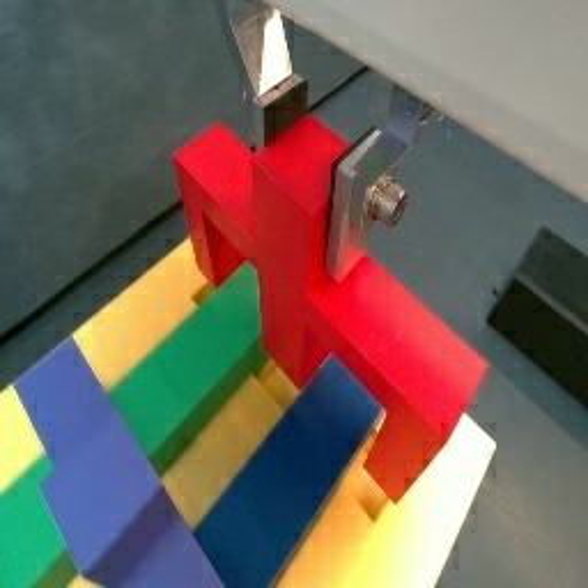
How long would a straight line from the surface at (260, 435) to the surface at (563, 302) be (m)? 0.301 m
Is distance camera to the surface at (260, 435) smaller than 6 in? no
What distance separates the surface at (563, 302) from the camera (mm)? 329 mm
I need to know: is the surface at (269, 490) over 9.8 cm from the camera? yes
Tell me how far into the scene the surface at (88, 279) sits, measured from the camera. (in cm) 32.1 cm
